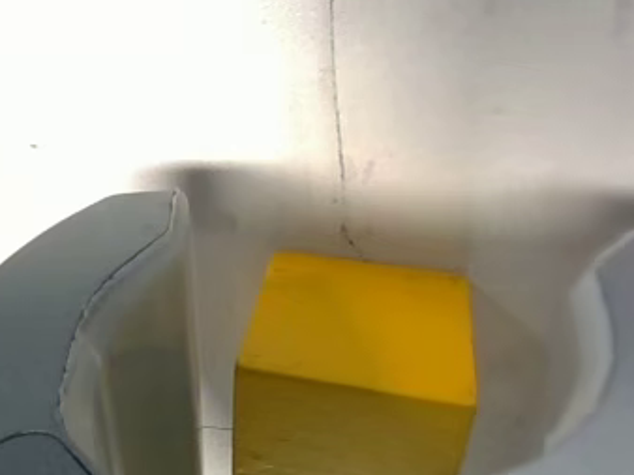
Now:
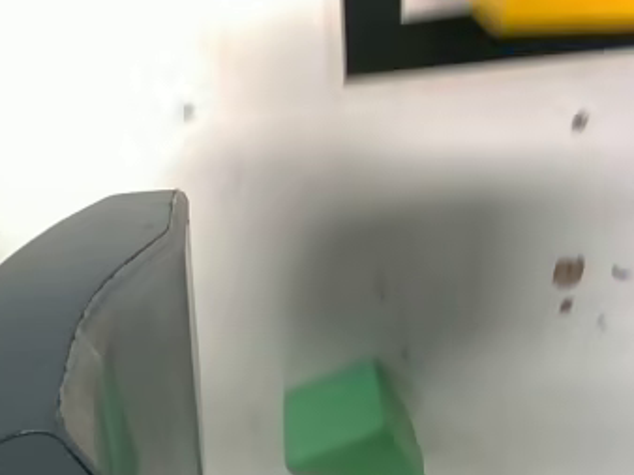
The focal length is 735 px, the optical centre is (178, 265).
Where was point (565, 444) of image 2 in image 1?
out of view
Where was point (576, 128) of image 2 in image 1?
out of view
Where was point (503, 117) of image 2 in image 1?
out of view
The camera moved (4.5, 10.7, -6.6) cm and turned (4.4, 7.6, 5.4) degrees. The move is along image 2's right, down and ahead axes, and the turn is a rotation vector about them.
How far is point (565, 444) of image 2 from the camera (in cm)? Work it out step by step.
Match in image 1: out of view, so can't triangulate
Depth by eye ~ 29.7 cm
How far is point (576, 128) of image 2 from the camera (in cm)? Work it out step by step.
Match in image 1: out of view, so can't triangulate
Depth by eye ~ 23.4 cm
